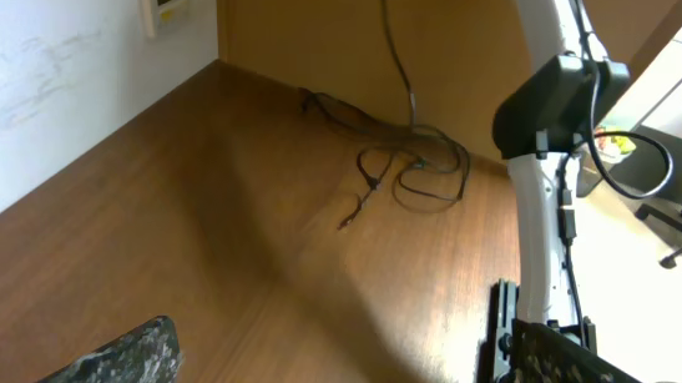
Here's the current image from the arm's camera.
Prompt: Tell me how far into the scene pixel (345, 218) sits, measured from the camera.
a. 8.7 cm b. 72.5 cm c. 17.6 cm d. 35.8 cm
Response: b. 72.5 cm

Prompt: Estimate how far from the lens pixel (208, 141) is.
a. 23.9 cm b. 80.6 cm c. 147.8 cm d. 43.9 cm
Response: b. 80.6 cm

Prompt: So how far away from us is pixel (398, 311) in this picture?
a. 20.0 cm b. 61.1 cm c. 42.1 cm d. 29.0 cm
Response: b. 61.1 cm

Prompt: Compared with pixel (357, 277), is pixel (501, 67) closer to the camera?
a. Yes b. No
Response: b. No

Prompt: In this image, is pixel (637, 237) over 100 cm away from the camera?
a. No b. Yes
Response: b. Yes

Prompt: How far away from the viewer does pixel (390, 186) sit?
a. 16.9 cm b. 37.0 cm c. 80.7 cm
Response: c. 80.7 cm

